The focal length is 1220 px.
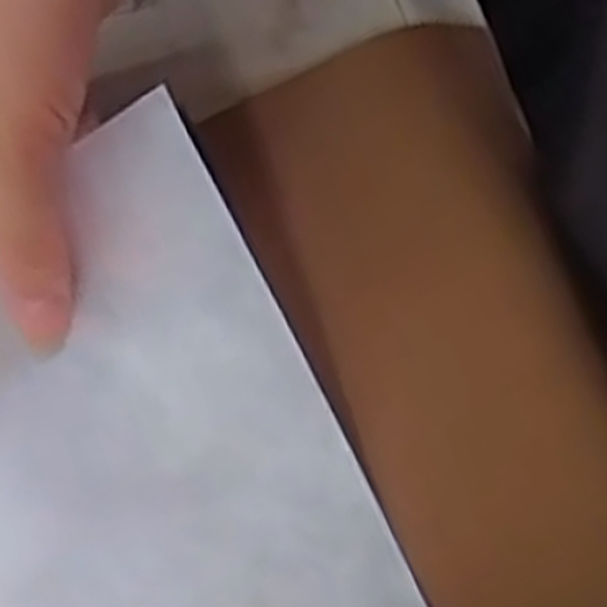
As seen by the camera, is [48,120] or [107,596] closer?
[48,120]

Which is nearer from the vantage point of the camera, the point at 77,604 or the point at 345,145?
the point at 77,604

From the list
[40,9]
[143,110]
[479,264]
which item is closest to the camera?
[40,9]

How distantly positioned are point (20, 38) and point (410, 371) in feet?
0.437

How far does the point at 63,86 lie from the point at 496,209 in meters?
0.131

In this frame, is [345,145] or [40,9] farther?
[345,145]

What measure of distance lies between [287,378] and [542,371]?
7.3 centimetres

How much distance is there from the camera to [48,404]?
321 mm

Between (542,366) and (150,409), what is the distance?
10.9 cm

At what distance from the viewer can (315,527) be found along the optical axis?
31.6 cm

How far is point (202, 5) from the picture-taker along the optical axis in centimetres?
37.0

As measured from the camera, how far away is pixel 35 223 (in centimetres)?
30.2

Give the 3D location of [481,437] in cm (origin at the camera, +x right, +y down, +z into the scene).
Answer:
(4.9, 3.7, 33.3)

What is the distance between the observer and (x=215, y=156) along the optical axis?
0.356m

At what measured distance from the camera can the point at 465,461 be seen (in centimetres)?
33.0

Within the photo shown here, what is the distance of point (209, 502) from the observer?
32.1 centimetres

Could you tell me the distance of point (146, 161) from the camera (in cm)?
31.3

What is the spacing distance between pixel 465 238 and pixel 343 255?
0.115 feet

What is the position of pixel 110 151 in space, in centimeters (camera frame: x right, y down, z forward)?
(-4.9, -3.8, 31.4)

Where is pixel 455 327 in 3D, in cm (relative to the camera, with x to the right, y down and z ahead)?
(4.2, 0.7, 34.1)

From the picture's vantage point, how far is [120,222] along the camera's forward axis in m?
0.316

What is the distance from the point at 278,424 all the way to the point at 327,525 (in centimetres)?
3.0

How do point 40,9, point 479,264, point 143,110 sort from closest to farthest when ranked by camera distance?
point 40,9 < point 143,110 < point 479,264
